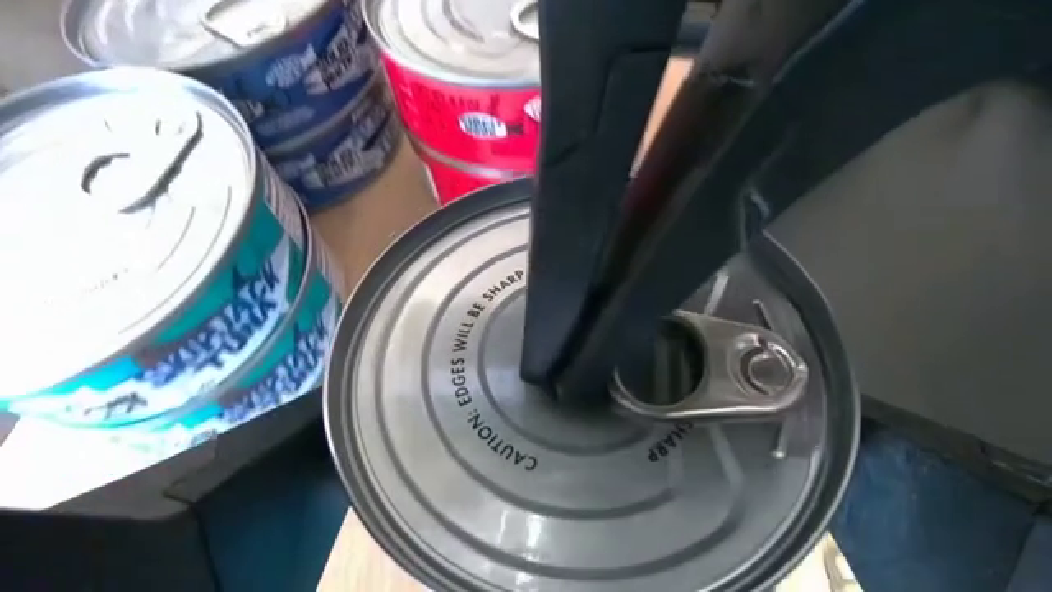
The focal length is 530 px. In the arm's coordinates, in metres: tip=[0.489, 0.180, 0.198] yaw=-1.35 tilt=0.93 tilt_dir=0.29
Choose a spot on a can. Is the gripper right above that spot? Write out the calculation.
Can: at (492, 430)
Where the gripper would land: (579, 393)
Gap right in the image ~ -0.014 m
Gap up in the image ~ -0.016 m
Image right, in the arm's axes = (cos(yaw), sin(yaw)) = (cos(-1.35), sin(-1.35)) = (0.219, -0.976)
Image up, in the arm's axes = (-sin(yaw), cos(yaw)) = (0.976, 0.219)
Move = gap right * image right + gap up * image up = -0.014 * (0.219, -0.976) + (-0.016) * (0.976, 0.219) = (-0.019, 0.010) m
New position = tip + move = (0.489, 0.180) + (-0.019, 0.010) = (0.470, 0.190) m
Distance to move = sqrt((-0.019)**2 + 0.010**2) = 0.021 m
Lined up (within 0.02 m)? 0.021 >= 0.02, so no
